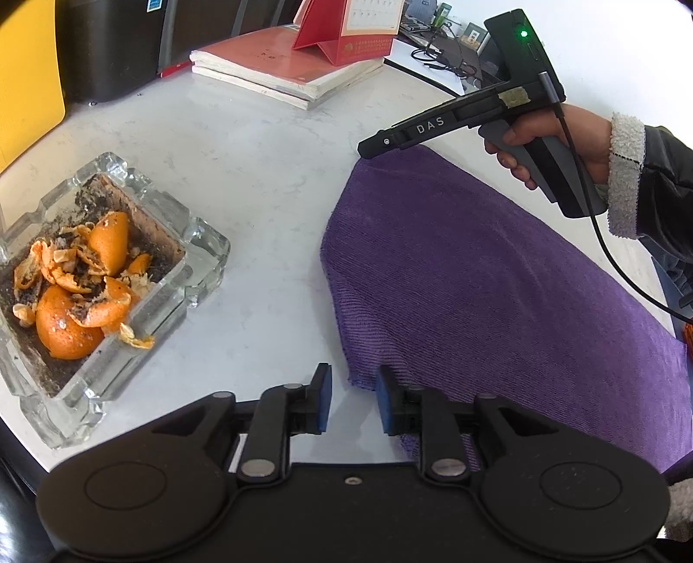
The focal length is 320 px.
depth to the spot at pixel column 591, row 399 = 0.22 m
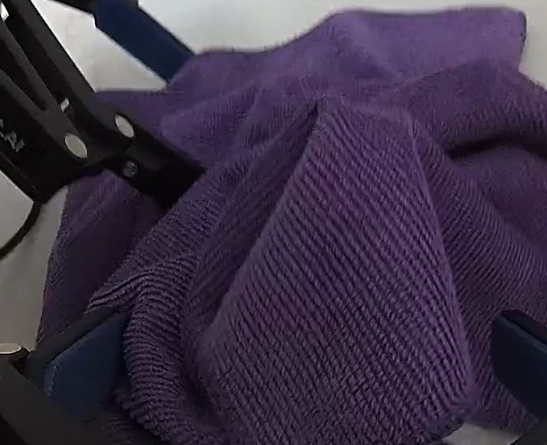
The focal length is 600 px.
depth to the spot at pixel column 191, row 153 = 0.19 m
